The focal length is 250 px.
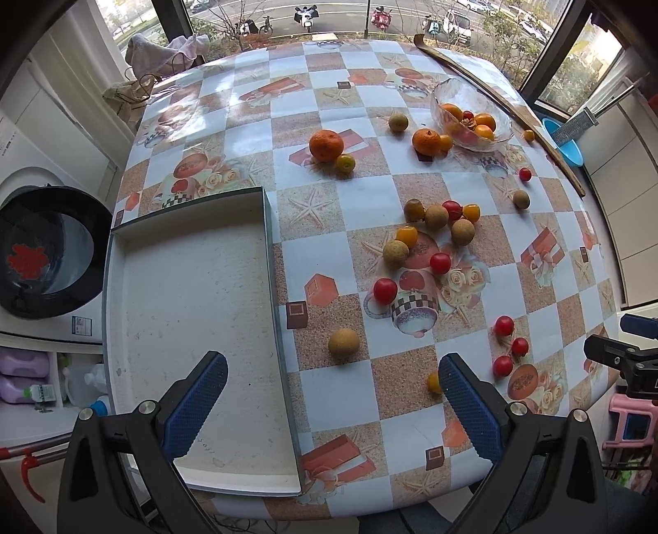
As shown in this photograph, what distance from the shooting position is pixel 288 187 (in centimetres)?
26.8

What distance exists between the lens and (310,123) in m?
0.29

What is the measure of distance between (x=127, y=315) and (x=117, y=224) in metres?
0.14

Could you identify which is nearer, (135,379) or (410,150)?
(135,379)

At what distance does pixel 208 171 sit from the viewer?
27.4 centimetres

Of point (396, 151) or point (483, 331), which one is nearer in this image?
point (483, 331)

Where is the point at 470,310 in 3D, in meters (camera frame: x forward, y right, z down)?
(0.236, 0.145, 0.031)

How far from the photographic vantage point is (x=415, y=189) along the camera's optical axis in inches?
10.52

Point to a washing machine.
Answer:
[45,250]

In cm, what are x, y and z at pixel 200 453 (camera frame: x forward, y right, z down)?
(19.5, -13.8, 18.2)

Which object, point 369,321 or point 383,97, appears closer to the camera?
point 369,321

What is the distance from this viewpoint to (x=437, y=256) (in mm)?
234

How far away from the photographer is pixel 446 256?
0.23m

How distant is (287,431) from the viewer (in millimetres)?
206

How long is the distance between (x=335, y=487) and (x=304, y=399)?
104 mm

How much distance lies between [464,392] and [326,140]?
10.30 inches

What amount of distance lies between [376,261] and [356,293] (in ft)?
0.12

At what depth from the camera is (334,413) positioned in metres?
0.21

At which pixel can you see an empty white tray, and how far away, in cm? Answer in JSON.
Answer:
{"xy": [185, 311], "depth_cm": 23.0}
